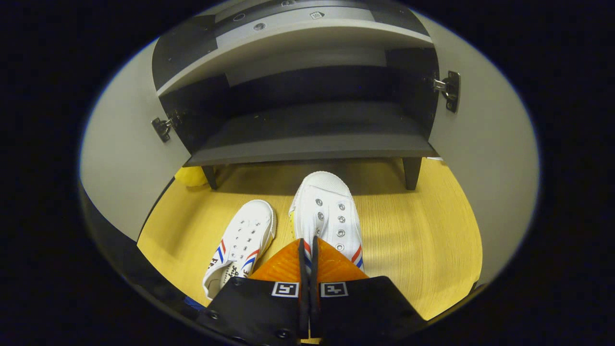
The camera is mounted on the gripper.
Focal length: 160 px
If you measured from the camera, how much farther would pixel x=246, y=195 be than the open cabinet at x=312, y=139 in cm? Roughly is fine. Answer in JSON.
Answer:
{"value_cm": 9}
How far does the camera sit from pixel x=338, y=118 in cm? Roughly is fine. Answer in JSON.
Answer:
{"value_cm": 27}
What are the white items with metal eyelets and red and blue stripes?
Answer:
They are a pair of shoes.
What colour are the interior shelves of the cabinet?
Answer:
Black or dark grey.
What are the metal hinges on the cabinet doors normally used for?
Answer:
They are normally used to attach the doors to the cabinet and allow them to swing open and closed.
